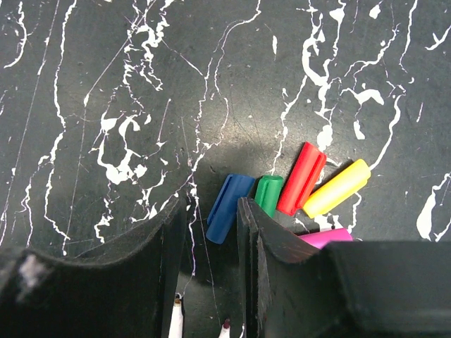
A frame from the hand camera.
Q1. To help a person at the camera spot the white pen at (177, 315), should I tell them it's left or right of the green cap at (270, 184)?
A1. Left.

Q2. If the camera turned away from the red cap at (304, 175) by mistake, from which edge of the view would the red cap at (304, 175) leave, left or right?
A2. Right.

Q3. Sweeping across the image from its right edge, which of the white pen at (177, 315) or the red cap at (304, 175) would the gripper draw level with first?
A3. The red cap.

